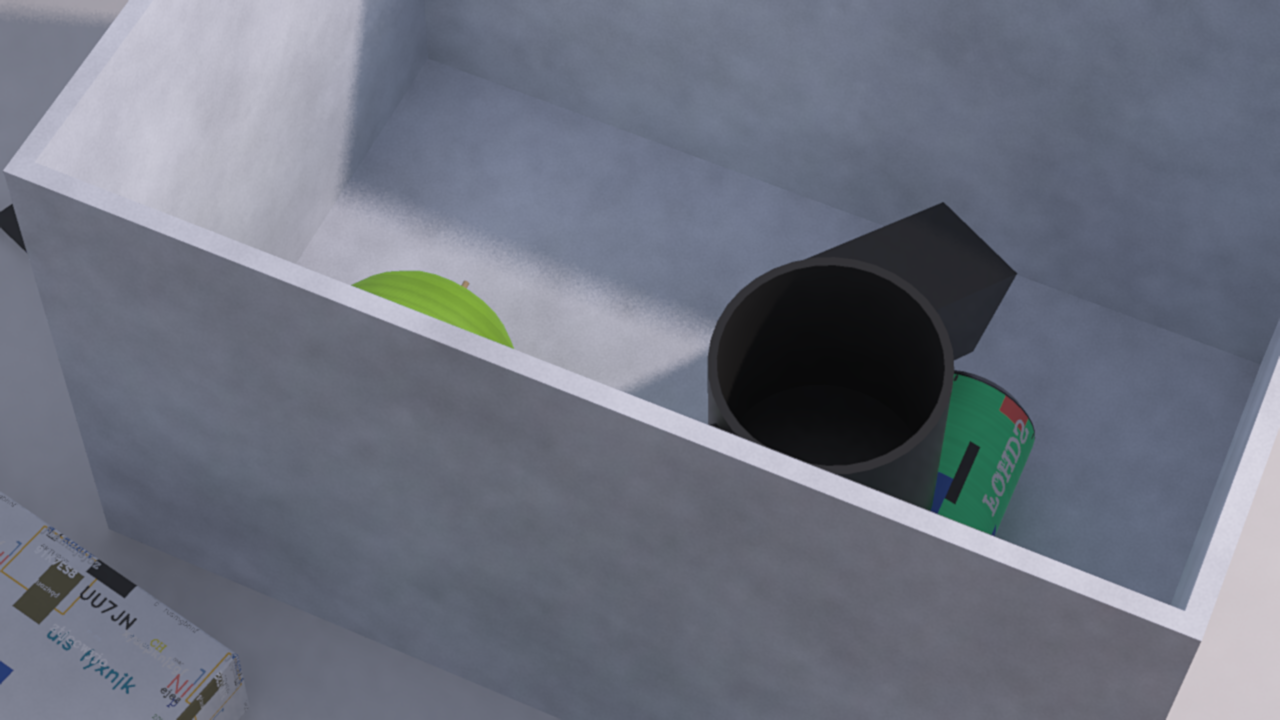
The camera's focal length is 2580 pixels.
Next, the distance between pixel (958,491) and pixel (457,169). Report lengths in inches. Answer in a sentence.
The distance from pixel (958,491) to pixel (457,169) is 10.4 inches.
Next, the distance between pixel (287,419) and pixel (637,381). Report lengths in inches. Answer in a sentence.
The distance from pixel (287,419) to pixel (637,381) is 8.1 inches.
Next, the distance between pixel (442,24) and pixel (533,702). Report lengths in inches. Answer in a sentence.
The distance from pixel (442,24) to pixel (533,702) is 11.9 inches.
Estimate depth: pixel (637,381). Report lengths in inches. Answer in a sentence.
Along the camera's viewing axis, pixel (637,381) is 39.6 inches out.
how far away is pixel (457,169) from the camera in this shot
Report lengths in inches. Answer in a sentence.
The depth of pixel (457,169) is 41.8 inches.
